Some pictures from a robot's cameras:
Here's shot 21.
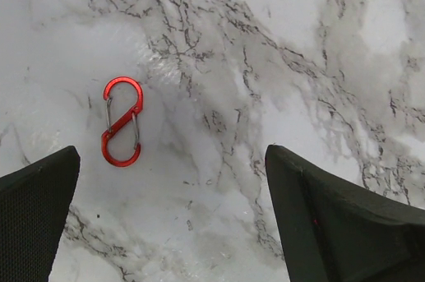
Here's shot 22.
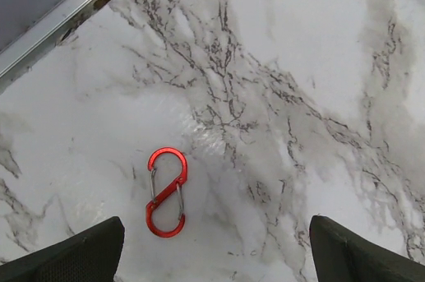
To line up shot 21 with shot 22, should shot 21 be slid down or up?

down

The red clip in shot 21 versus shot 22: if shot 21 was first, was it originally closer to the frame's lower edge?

no

